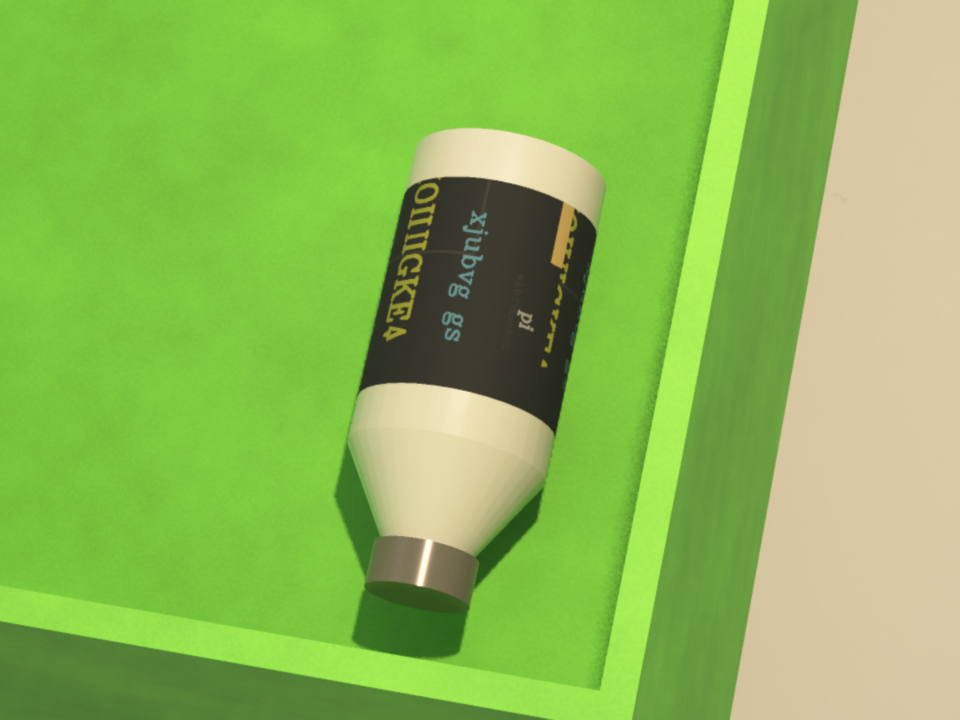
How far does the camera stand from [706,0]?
810mm

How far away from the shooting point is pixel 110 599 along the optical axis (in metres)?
0.771

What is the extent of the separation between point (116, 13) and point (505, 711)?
1.256 feet

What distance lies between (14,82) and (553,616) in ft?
0.814

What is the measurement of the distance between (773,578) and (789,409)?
51 millimetres

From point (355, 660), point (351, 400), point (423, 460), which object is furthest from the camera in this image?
point (351, 400)

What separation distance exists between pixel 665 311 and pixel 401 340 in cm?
9.1

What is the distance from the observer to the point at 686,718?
620 millimetres

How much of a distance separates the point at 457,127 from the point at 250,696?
0.283 m

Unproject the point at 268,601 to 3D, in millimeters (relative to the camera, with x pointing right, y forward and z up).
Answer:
(-62, 764, -70)

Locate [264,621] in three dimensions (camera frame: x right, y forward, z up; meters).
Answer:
(-0.063, 0.762, -0.076)

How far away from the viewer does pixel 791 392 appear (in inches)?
30.18

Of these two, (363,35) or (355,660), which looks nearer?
(355,660)

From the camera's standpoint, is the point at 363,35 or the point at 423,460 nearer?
the point at 423,460

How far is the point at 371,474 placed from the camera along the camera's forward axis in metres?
0.728

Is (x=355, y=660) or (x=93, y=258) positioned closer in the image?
(x=355, y=660)

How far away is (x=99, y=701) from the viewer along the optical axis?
0.616 metres

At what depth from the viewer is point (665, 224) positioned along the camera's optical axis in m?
0.787

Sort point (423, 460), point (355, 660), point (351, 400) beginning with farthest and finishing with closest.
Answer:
point (351, 400) > point (423, 460) > point (355, 660)

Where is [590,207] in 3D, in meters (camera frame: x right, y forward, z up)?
(0.032, 0.751, 0.044)

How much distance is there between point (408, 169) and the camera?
2.640ft

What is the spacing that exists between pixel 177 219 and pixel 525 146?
0.128 metres

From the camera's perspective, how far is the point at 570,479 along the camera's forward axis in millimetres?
764
